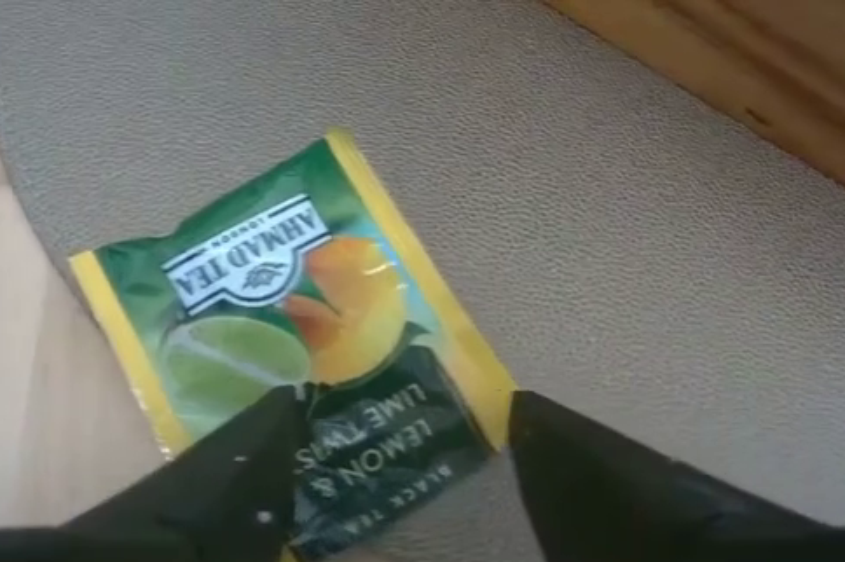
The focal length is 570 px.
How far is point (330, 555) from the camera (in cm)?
9.8
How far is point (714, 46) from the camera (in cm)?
13.8
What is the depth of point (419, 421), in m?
0.107
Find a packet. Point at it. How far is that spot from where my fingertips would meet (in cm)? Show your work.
Where the fingertips would meet: at (411, 414), depth ≈ 10.9 cm
Packet: at (288, 294), depth ≈ 11.3 cm
Ahead = object depth - fingertip depth = 11.3 - 10.9 = 0.4 cm
Right of the fingertips ≈ -2.4 cm
Down from the fingertips ≈ -2.3 cm
Straight-line distance = sqrt(ahead^2 + right^2 + down^2) = sqrt(0.4^2 + (-2.4)^2 + (-2.3)^2) = 3.3 cm
